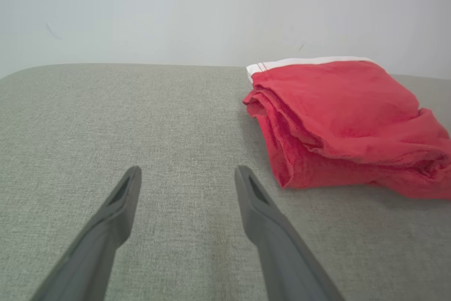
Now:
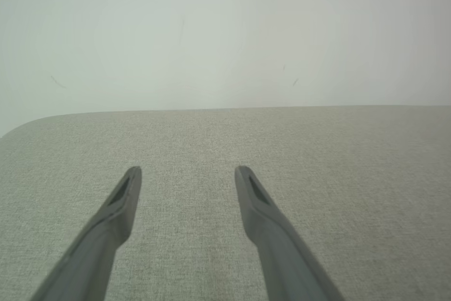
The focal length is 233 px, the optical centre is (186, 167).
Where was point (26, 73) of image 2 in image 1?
[19, 20]
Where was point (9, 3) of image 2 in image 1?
out of view
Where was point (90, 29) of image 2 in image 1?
out of view
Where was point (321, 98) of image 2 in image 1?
hidden
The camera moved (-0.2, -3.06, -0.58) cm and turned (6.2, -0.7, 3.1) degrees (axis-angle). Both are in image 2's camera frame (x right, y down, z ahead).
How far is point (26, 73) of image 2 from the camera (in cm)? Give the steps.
Same point in image 1: (19, 20)
Lens distortion: too large to triangulate
Estimated depth ~ 56.0 cm
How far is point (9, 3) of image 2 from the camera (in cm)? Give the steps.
Same point in image 1: out of view, so can't triangulate
Estimated depth ~ 48.0 cm
